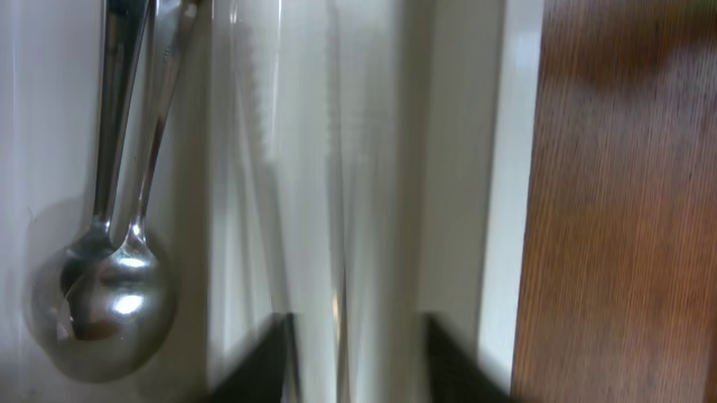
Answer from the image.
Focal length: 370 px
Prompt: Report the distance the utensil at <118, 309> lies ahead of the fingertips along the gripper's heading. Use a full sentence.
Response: In the pointing direction, the distance still to close between the jaws and the utensil at <118, 309> is 4.6 centimetres.

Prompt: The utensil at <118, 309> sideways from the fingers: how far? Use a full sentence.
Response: Lining my fingers up with the utensil at <118, 309> takes a sideways move of 10.2 centimetres to the left.

